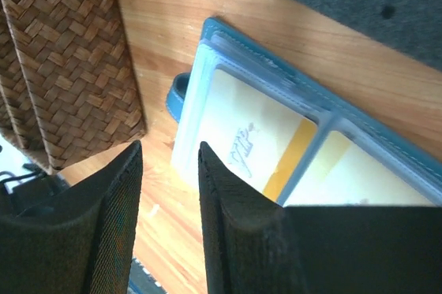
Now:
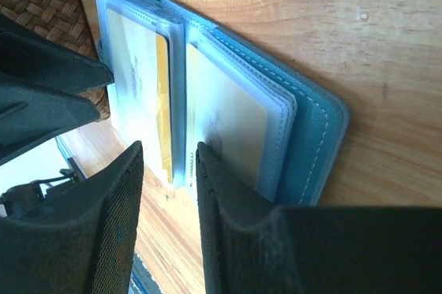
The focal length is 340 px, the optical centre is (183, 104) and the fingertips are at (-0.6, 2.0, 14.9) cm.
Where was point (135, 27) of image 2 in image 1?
[260, 96]
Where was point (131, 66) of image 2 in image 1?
[238, 128]
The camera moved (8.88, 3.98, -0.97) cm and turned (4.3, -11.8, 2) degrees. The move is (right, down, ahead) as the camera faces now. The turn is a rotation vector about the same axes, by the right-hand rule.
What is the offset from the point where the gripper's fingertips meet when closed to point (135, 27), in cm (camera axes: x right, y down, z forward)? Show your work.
In image 1: (260, 96)
Lens distortion: small
With the camera's turn undone = (260, 96) rotated by (-4.3, 11.8, -2) degrees = (339, 118)
Disparity in x = 339 - 135 = 204 px
Pixels from centre = 339 - 183 = 156 px
Depth = (focal length * move right - pixels from centre * move ahead) / disparity = (340 * 8.88 - 156 * (-0.97)) / 204 = (3019.2 - (-151.32)) / 204 = 3170.52 / 204 = 15.5 cm
Right of the camera = (x - centre x) * depth / focal length = (135 - 183) * 15.5 / 340 = -2.2 cm
Down from the camera = (y - centre y) * depth / focal length = (27 - 104) * 15.5 / 340 = -3.5 cm
From the fingertips = (right, down, depth) - fingertips = (-2.2, -3.5, 15.5) - (-0.6, 2.0, 14.9) = (-1.6, -5.5, 0.6) cm
Is that point where the fingertips would close? no
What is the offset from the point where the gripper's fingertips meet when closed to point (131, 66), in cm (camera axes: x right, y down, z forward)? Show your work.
In image 1: (238, 128)
Lens distortion: small
With the camera's turn undone = (238, 128) rotated by (-4.3, 11.8, -2) degrees = (316, 153)
Disparity in x = 316 - 131 = 185 px
Pixels from centre = 316 - 183 = 133 px
Depth = (focal length * move right - pixels from centre * move ahead) / disparity = (340 * 8.88 - 133 * (-0.97)) / 185 = (3019.2 - (-129.01)) / 185 = 3148.21 / 185 = 17.0 cm
Right of the camera = (x - centre x) * depth / focal length = (131 - 183) * 17.0 / 340 = -2.6 cm
Down from the camera = (y - centre y) * depth / focal length = (66 - 104) * 17.0 / 340 = -1.9 cm
From the fingertips = (right, down, depth) - fingertips = (-2.6, -1.9, 17.0) - (-0.6, 2.0, 14.9) = (-2.0, -3.9, 2.1) cm
Is that point where the fingertips would close? no
